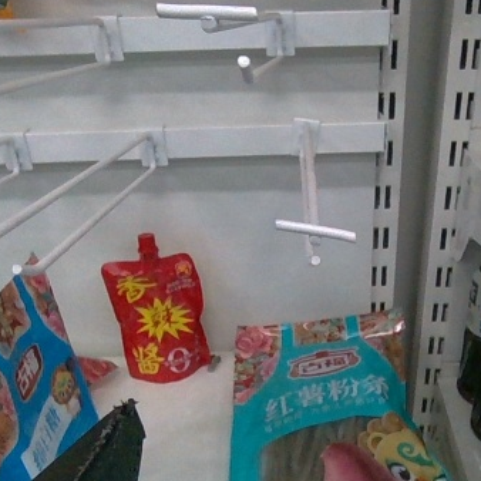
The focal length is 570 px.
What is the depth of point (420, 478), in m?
0.470
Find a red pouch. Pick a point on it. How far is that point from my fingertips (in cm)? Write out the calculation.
Where the fingertips would meet: pixel (371, 430), depth ≈ 10.0 cm
Red pouch: pixel (155, 292), depth ≈ 60.3 cm
Forward = object depth - fingertip depth = 60.3 - 10.0 = 50.3 cm
Right of the fingertips ≈ -18.4 cm
Down from the fingertips ≈ -3.2 cm
Straight-line distance = √(forward² + right² + down²) = √(50.3² + (-18.4)² + (-3.2)²) = 53.7 cm
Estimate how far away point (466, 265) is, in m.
0.661
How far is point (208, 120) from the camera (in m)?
0.555
